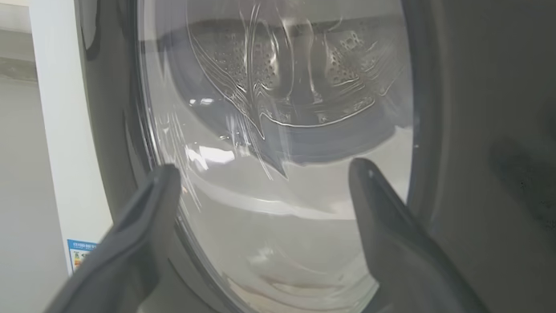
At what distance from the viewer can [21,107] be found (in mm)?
1124

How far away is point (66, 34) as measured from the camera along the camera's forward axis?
0.408m

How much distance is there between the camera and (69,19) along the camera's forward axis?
0.400m

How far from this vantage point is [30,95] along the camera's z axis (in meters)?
1.180

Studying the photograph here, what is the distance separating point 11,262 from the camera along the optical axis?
68.6 centimetres

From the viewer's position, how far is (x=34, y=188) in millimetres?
853

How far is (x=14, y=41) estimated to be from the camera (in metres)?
1.319

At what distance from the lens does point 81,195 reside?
0.520 meters

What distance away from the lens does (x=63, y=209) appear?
0.535 metres

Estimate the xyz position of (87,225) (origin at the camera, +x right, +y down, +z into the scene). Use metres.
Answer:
(-0.259, 0.094, 0.547)
